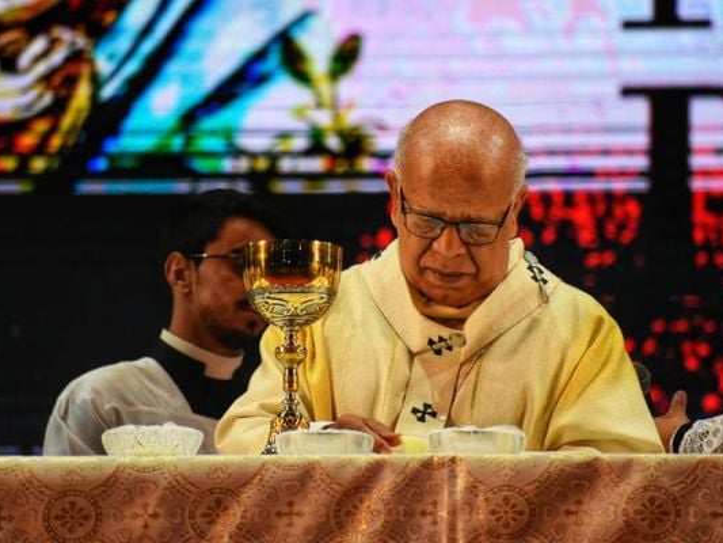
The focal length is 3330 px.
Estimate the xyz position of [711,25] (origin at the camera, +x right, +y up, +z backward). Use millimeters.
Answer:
(1207, 849, -11494)

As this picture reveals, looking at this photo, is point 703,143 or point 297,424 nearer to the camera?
point 297,424

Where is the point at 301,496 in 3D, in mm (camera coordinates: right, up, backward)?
(-91, -341, -5067)

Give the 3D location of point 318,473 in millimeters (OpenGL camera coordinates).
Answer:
(-66, -307, -5075)

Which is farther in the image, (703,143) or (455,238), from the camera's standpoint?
(703,143)

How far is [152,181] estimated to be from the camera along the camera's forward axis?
11840 millimetres

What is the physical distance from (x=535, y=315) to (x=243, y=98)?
458cm

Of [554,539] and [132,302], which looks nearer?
[554,539]

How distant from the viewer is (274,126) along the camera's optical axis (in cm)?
1175

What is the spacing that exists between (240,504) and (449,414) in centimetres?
215

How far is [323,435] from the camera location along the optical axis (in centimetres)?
552

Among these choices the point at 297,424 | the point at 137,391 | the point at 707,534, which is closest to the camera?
the point at 707,534

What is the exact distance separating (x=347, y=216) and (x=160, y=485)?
6719 mm

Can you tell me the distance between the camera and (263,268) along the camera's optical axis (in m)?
6.37

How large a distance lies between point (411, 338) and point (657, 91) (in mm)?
4394

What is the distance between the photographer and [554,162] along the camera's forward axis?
11575 mm

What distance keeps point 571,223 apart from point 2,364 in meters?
2.12

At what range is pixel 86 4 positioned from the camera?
11982 millimetres

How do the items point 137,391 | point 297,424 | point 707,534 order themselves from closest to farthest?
point 707,534 < point 297,424 < point 137,391

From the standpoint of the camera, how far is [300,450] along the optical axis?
5.53 m

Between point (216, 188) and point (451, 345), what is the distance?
4.36 meters

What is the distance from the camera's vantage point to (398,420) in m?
7.12

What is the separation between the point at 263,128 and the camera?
38.6 ft
